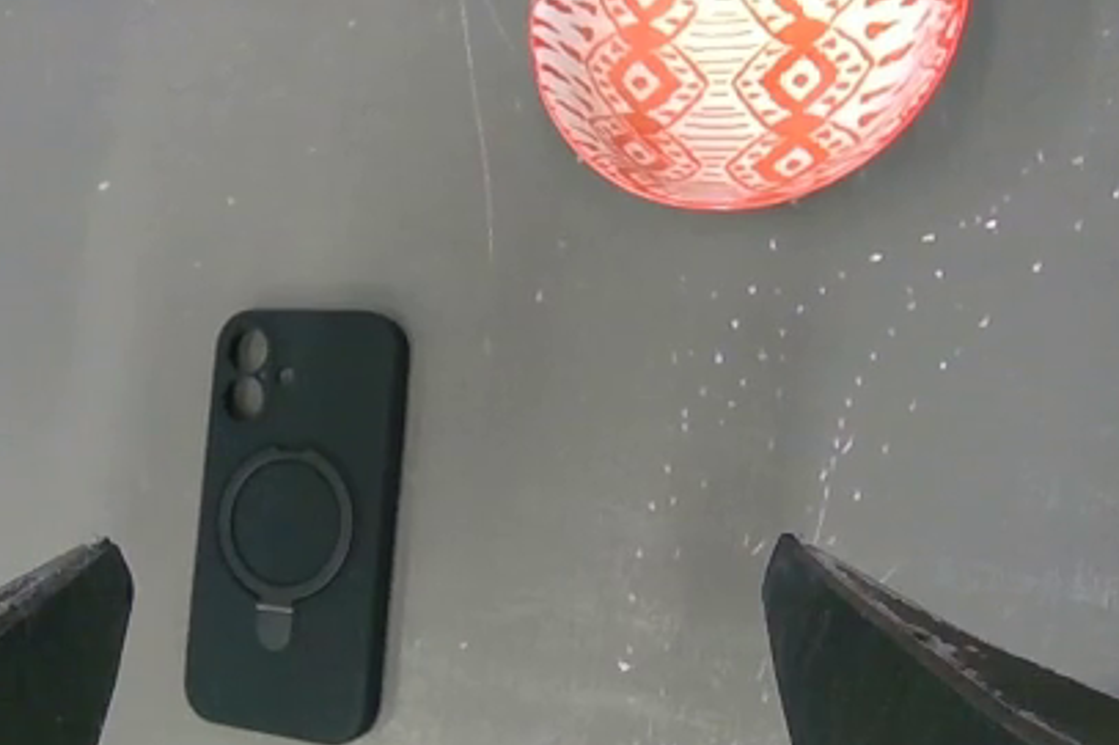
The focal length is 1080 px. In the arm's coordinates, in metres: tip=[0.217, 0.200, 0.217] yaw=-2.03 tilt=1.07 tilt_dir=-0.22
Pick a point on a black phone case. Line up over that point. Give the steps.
Black phone case: at (287, 647)
Going straight down, the gripper lands at: (708, 577)
Error right in the picture ≈ -0.144 m
Error up in the picture ≈ -0.025 m
Picture right, in the arm's axes = (cos(yaw), sin(yaw)) = (cos(-2.03), sin(-2.03)) = (-0.443, -0.896)
Picture up, in the arm's axes = (-sin(yaw), cos(yaw)) = (0.896, -0.443)
Move = error right × picture right + error up × picture up = -0.144 × (-0.443, -0.896) + (-0.025) × (0.896, -0.443) = (0.041, 0.140) m
Target = tip + move = (0.217, 0.200) + (0.041, 0.140) = (0.258, 0.340) m
Distance to move = √(0.041² + 0.140²) = 0.146 m
Lined up before moving (within 0.02 m)? 0.146 ≥ 0.02, so no
